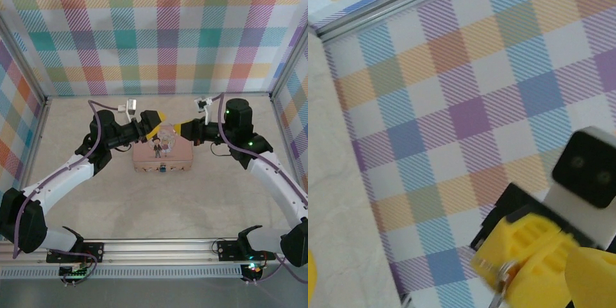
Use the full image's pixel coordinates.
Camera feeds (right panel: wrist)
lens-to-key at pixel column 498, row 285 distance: 5.0 inches
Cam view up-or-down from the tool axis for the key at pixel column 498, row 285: down
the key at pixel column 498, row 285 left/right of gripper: right
